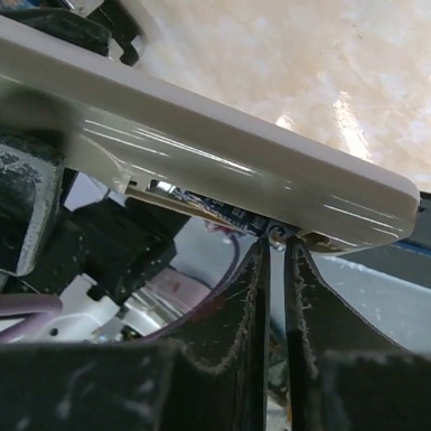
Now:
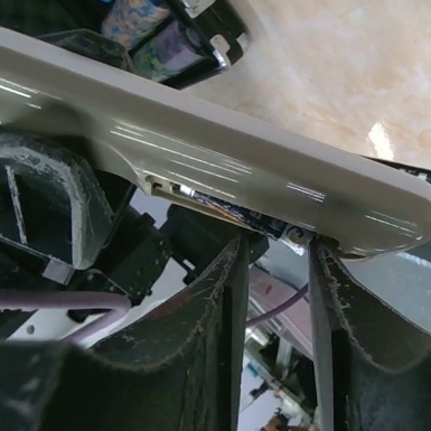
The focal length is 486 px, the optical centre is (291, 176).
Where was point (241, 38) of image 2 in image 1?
[135, 41]
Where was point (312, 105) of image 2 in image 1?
hidden
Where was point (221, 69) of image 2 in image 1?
hidden
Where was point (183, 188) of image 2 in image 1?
moved
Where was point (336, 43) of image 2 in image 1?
[239, 50]
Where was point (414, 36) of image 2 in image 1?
[319, 48]
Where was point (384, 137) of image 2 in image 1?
hidden
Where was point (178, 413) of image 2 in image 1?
on the gripper
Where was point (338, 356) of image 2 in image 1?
on the gripper
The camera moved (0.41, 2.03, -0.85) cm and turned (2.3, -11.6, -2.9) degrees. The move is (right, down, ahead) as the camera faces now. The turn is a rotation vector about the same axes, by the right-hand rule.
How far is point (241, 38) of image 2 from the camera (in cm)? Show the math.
Same point in image 1: (135, 41)
Lens distortion: small
Corrected for the turn = (135, 41) rotated by (-2.3, 11.6, 2.9) degrees = (245, 62)
Parallax in y = 62 - 38 = 24 px
Pixels from centre = 62 - 176 = -114 px
Depth = (focal length * move down - pixels from centre * move ahead) / parallax = (486 * 2.03 - (-114) * (-0.85)) / 24 = (986.58 - 96.9) / 24 = 889.68 / 24 = 37.1 cm
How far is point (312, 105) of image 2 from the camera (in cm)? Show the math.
Same point in image 1: hidden, so can't triangulate
Estimated depth ≈ 40.1 cm
